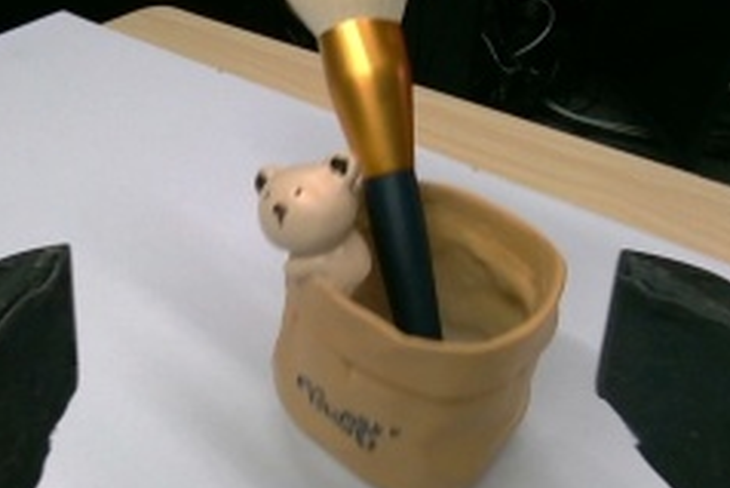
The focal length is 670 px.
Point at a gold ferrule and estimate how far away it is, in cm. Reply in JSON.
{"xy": [360, 47], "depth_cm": 19.8}
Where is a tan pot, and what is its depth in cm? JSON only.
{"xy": [409, 403], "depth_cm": 17.8}
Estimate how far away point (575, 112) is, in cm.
161.7
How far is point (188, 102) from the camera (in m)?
0.432
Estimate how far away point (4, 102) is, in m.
0.450
